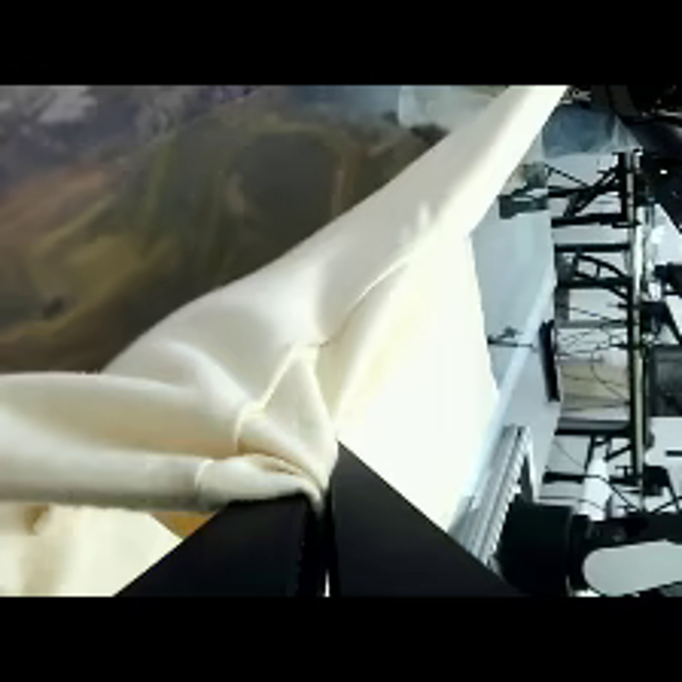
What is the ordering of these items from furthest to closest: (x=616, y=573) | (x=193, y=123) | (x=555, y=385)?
1. (x=555, y=385)
2. (x=616, y=573)
3. (x=193, y=123)

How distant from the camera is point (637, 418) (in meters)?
2.936

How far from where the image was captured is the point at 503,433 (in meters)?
0.954

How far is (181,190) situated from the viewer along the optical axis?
341mm

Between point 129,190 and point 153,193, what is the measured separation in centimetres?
1.6

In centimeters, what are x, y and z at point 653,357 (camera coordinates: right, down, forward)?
(138.4, 2.0, 301.4)

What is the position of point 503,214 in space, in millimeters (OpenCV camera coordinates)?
(235, -175, 922)

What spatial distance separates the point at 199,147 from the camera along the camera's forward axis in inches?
13.85

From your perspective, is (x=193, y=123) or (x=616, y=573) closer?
(x=193, y=123)

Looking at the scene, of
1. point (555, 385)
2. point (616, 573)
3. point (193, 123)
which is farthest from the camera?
point (555, 385)

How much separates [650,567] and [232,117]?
0.642 meters

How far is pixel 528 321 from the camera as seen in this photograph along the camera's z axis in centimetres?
105.5

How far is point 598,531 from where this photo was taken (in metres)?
0.794

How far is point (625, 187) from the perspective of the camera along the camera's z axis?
2406mm

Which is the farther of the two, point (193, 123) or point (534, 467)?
point (534, 467)

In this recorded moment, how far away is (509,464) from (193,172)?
672mm

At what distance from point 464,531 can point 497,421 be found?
0.162 m

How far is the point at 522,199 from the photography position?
1.002m

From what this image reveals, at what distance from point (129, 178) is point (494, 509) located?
0.647m

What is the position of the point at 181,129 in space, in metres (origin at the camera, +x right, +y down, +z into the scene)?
(-0.063, -0.104, 0.339)

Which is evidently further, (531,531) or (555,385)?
(555,385)

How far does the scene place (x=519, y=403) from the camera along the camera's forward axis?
102.5 centimetres

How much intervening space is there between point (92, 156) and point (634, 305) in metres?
2.717
